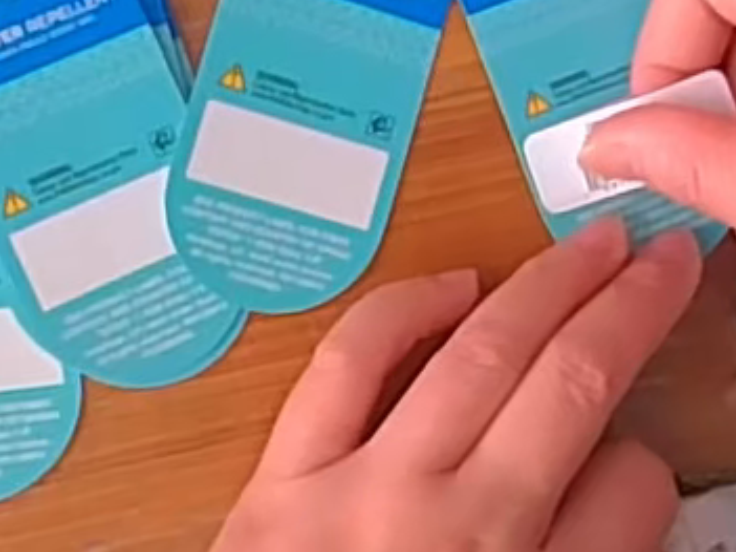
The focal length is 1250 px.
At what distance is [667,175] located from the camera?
0.24 meters

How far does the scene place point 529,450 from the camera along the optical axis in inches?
9.19

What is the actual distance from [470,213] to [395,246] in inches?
0.71

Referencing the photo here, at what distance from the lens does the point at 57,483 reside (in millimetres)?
267

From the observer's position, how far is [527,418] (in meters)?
0.23

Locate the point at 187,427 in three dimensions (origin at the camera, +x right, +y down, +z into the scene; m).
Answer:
(-0.038, 0.031, 0.267)

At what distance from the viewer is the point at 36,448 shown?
265mm

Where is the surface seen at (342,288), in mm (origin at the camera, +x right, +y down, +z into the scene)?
(-5, 2, 265)

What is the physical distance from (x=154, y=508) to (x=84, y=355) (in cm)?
3.7

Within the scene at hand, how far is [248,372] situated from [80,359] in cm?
3.5

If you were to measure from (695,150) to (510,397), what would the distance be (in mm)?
60

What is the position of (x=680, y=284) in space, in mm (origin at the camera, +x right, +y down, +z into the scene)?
(66, 2, 261)

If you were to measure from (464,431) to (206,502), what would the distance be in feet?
0.21

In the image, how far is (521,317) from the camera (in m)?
0.24

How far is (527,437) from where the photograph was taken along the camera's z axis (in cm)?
23.4

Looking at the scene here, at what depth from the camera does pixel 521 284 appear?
0.821ft

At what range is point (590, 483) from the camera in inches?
9.53
